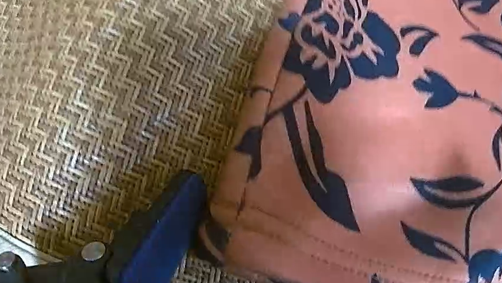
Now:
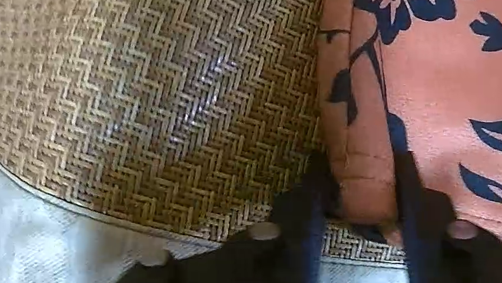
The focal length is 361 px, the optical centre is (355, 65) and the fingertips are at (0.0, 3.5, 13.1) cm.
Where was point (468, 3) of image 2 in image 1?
[412, 60]
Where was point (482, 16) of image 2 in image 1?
[426, 74]
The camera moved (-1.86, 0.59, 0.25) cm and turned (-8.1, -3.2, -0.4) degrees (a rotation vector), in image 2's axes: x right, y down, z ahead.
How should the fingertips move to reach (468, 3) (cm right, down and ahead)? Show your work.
Match in image 1: (412, 60)
Lens distortion: too large to triangulate
Estimated depth ≈ 14.9 cm
Right of the camera ≈ 4.9 cm
Down from the camera ≈ -2.7 cm
Offset = (right, down, depth) - fingertips = (4.9, -2.7, 14.9) - (0.0, 3.5, 13.1) = (4.9, -6.2, 1.8) cm
Between the fingers? no
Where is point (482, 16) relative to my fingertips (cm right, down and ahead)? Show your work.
Match in image 1: (426, 74)
Lens distortion: too large to triangulate
Estimated depth ≈ 14.7 cm
Right of the camera ≈ 5.4 cm
Down from the camera ≈ -2.1 cm
Offset = (right, down, depth) - fingertips = (5.4, -2.1, 14.7) - (0.0, 3.5, 13.1) = (5.4, -5.6, 1.6) cm
Between the fingers? no
